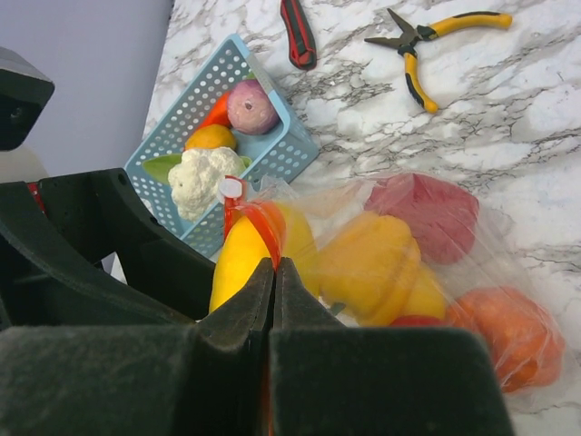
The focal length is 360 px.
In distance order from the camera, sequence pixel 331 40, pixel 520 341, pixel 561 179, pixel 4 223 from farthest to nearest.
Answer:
pixel 331 40 > pixel 561 179 > pixel 520 341 > pixel 4 223

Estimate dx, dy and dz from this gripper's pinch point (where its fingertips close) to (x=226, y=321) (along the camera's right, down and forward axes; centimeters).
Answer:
(-1.0, 0.4, -6.4)

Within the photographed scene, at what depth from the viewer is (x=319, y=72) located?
1.616 ft

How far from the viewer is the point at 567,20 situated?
0.33 metres

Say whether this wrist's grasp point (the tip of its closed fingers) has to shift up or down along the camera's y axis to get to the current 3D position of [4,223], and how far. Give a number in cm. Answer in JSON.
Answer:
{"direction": "up", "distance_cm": 1.8}

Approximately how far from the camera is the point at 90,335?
0.04 metres

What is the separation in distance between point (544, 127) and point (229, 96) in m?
0.37

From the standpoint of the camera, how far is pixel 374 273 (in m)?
0.25

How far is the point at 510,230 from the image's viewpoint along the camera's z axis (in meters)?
0.32

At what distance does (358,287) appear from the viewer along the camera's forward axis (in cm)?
24.3

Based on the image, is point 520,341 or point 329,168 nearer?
point 520,341

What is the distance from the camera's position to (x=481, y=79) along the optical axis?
361 millimetres

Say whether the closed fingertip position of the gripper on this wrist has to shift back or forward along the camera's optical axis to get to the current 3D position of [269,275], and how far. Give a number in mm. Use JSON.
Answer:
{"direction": "back", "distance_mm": 25}

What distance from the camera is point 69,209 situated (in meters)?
0.18

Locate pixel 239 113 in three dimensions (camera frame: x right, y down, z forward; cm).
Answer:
(-7.3, -14.6, 48.6)

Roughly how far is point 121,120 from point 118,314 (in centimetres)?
73.5

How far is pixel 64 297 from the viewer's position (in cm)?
14.4

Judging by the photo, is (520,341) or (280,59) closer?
(520,341)

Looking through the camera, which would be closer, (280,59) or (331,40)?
(331,40)

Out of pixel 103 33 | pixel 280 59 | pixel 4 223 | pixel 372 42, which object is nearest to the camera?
pixel 4 223

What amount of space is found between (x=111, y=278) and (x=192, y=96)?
17.78 inches

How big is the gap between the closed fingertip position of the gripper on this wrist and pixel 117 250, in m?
0.11

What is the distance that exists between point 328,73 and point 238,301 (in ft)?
1.47

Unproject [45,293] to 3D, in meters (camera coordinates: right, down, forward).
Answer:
(-0.101, 0.030, 0.143)

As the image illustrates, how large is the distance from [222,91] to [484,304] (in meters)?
0.46

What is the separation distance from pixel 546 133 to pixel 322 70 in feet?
0.93

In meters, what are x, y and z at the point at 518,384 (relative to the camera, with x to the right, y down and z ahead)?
(0.164, 0.119, 0.255)
